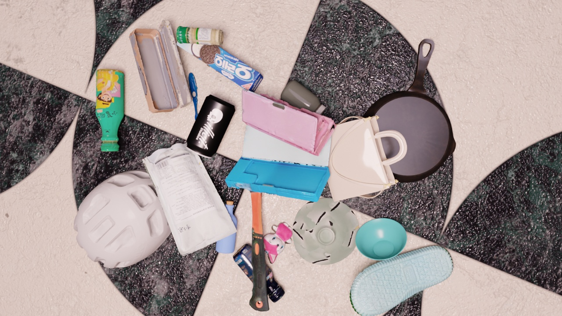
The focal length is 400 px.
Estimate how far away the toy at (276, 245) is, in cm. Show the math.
Opposite edges: (288, 225), (265, 252)
Real size ≈ 9.0 cm
Apparent size = √((288 − 265)² + (252 − 225)²) = 35 px
Depth = focal length × real size ÷ apparent size = 400 × 9.0 ÷ 35 = 102.9 cm
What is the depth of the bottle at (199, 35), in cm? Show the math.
Opposite edges: (176, 34), (223, 37)
Real size ≈ 11.4 cm
Apparent size = √((223 − 176)² + (37 − 34)²) = 47 px
Depth = focal length × real size ÷ apparent size = 400 × 11.4 ÷ 47 = 97.0 cm
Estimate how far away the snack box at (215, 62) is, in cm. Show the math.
Opposite edges: (178, 26), (261, 81)
Real size ≈ 25.1 cm
Apparent size = √((261 − 178)² + (81 − 26)²) = 100 px
Depth = focal length × real size ÷ apparent size = 400 × 25.1 ÷ 100 = 100.4 cm
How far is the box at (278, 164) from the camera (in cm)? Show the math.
Opposite edges: (237, 161), (329, 175)
Real size ≈ 22.4 cm
Apparent size = √((329 − 237)² + (175 − 161)²) = 93 px
Depth = focal length × real size ÷ apparent size = 400 × 22.4 ÷ 93 = 96.3 cm
